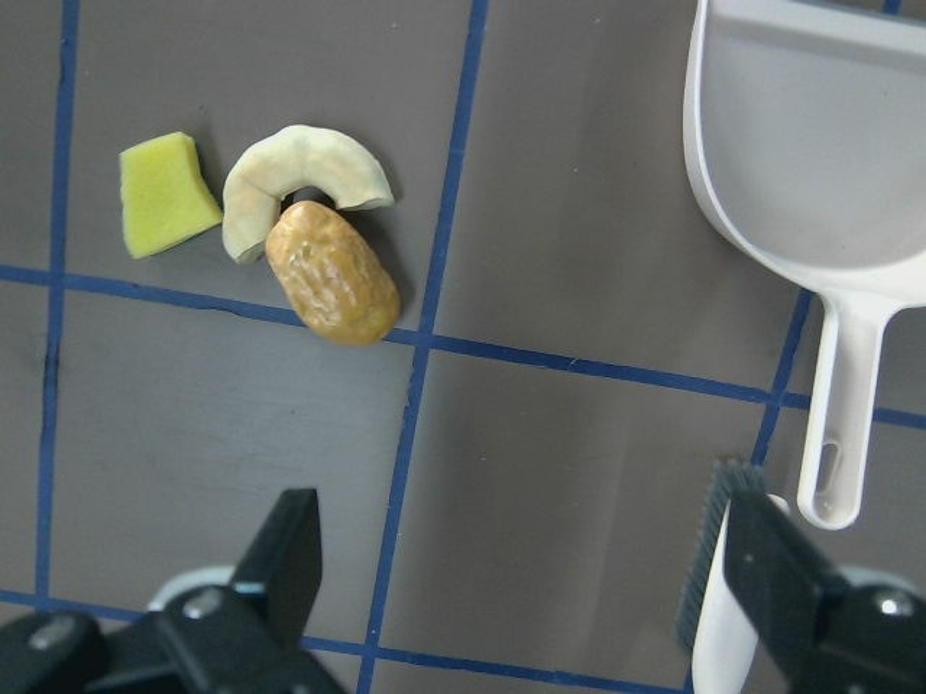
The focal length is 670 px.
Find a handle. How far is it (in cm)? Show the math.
Position in the image: (831, 483)
Endpoints: (831, 528), (861, 295)
Size in the image = √((861 - 831)² + (528 - 295)²) = 235 px
Actual size ≈ 13.2 cm
Distance = focal length · actual size / size in the image = 670 · 13.2 / 235 = 37.6 cm
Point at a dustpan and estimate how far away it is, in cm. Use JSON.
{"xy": [805, 93], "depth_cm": 40.4}
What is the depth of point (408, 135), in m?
0.409
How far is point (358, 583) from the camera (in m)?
0.466
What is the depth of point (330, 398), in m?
0.445
